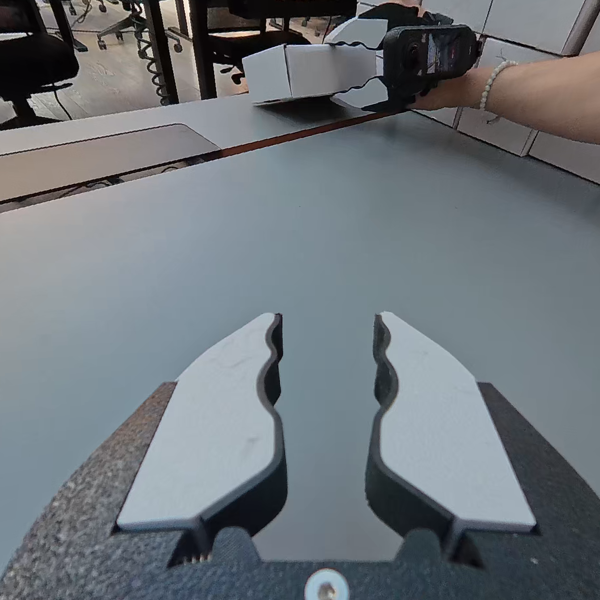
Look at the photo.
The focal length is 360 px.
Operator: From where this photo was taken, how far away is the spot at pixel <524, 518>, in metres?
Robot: 0.054 m
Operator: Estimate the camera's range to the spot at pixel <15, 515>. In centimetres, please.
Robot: 16.1 cm
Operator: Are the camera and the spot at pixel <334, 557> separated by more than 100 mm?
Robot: yes
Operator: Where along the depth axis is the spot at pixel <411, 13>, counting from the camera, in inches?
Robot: 17.2 in
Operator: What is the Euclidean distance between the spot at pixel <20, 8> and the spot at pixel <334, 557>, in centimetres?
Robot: 243.2 cm
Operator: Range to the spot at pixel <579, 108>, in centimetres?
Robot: 36.2 cm
